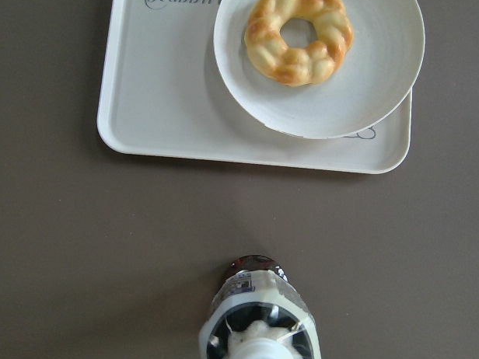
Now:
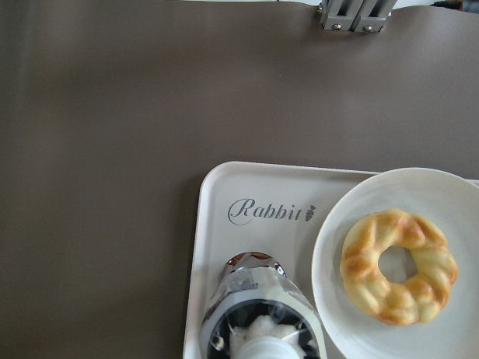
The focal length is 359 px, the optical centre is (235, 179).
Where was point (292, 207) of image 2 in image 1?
out of view
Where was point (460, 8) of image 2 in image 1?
out of view
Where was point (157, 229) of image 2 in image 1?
[79, 16]
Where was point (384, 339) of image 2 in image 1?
[286, 106]
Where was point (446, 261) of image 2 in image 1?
[340, 19]
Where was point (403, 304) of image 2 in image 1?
[297, 59]
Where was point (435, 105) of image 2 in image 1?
out of view
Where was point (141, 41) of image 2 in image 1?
out of view
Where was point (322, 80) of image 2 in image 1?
out of view
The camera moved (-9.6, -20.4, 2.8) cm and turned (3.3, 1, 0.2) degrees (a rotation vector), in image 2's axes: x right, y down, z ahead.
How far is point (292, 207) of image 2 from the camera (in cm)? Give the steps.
Same point in image 1: out of view, so can't triangulate
Depth by eye ≈ 36.3 cm
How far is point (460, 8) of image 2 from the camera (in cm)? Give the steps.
Same point in image 1: out of view, so can't triangulate
Depth by eye ≈ 47.0 cm
